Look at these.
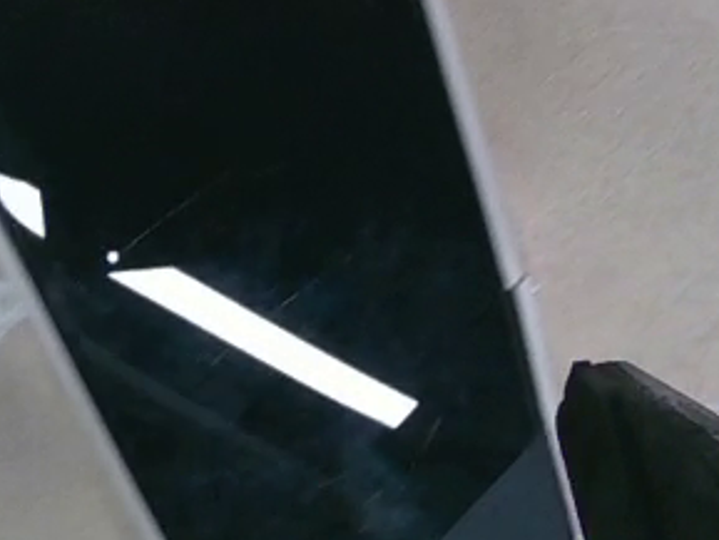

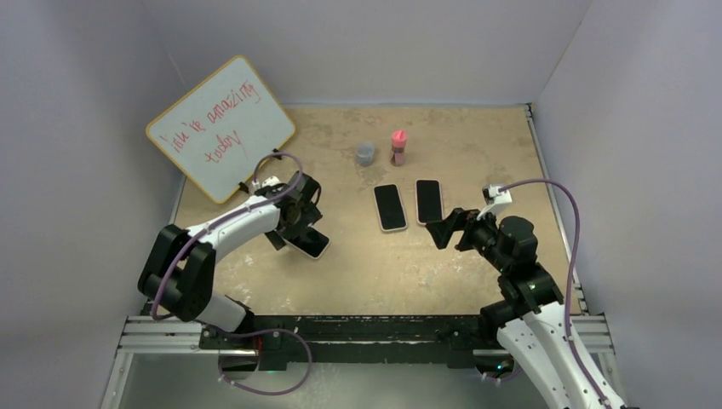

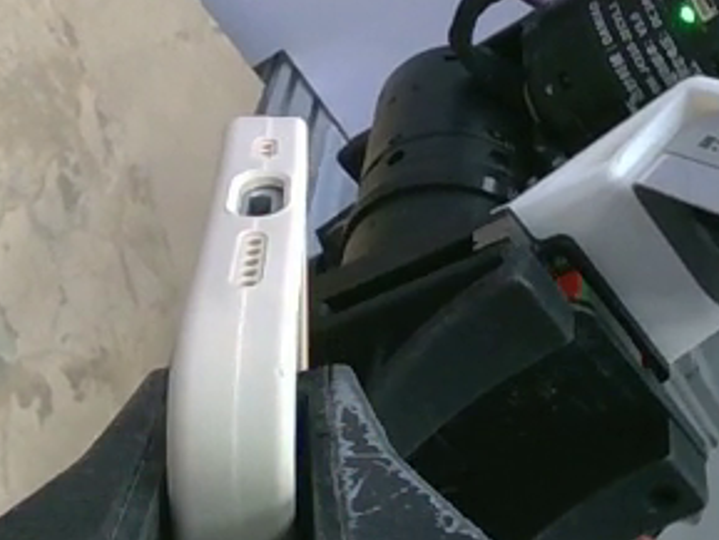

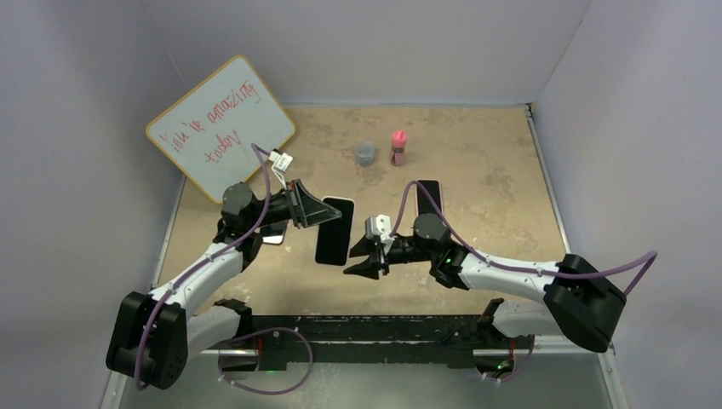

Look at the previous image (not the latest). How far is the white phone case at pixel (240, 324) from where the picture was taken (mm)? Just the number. 106
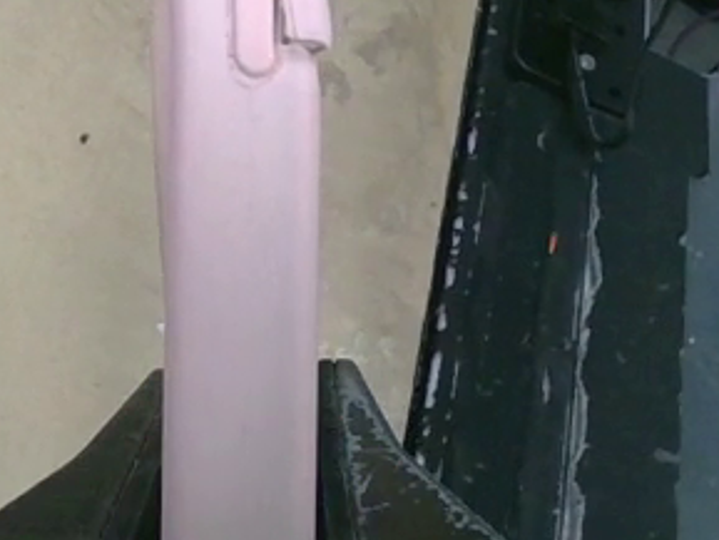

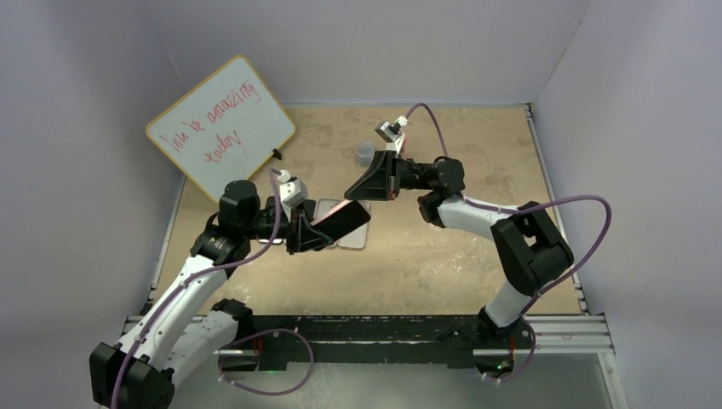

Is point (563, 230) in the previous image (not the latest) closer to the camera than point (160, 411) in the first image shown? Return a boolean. False
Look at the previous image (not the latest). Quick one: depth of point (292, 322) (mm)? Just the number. 81
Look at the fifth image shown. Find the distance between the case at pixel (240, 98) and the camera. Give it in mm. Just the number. 81
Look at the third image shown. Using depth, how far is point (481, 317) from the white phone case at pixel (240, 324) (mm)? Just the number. 111
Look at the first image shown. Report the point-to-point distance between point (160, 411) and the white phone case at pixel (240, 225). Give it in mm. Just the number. 36
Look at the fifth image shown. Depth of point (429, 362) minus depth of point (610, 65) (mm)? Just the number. -97
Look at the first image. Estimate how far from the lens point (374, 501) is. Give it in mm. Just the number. 192
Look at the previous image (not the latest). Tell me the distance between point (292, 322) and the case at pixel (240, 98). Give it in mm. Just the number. 17
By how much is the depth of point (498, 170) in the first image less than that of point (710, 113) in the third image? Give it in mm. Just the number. 44
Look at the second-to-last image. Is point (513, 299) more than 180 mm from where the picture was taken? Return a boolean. True
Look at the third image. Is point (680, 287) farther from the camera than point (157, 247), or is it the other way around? point (157, 247)
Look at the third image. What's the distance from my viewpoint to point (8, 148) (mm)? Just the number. 510
